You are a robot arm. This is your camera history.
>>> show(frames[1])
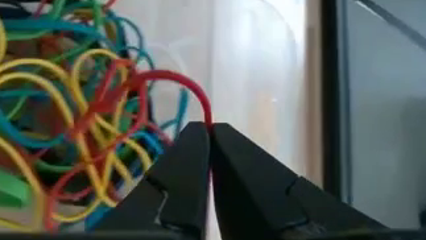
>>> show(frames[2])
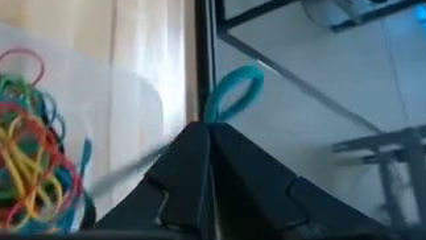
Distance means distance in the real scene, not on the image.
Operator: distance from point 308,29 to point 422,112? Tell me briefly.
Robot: Roughly 1762 mm in a straight line.
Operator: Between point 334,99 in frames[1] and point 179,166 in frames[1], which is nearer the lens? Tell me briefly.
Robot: Point 179,166 in frames[1] is nearer the lens.
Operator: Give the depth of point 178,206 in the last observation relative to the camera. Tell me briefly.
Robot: The depth is 66 mm.
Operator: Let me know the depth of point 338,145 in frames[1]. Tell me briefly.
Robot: It's 380 mm away.
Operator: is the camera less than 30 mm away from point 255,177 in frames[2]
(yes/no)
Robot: No
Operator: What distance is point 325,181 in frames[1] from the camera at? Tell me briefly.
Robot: About 378 mm from the camera.
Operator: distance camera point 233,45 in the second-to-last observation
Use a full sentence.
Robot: The camera is 322 mm from point 233,45 in the second-to-last observation.
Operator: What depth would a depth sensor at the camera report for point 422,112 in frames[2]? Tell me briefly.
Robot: The depth is 4269 mm.
